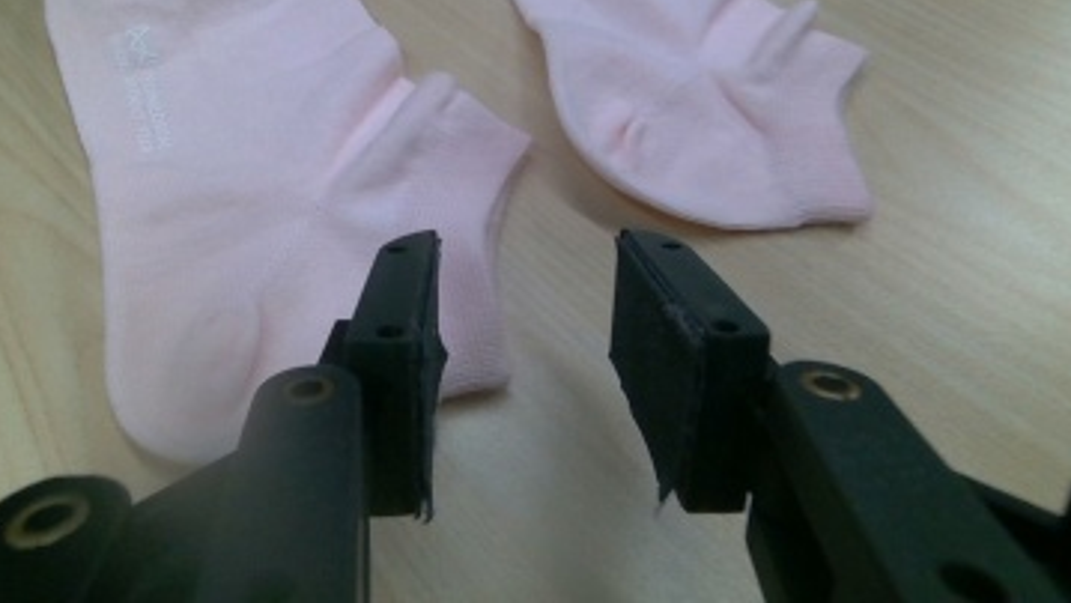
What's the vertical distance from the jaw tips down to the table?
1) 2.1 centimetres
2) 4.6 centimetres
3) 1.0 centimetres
1
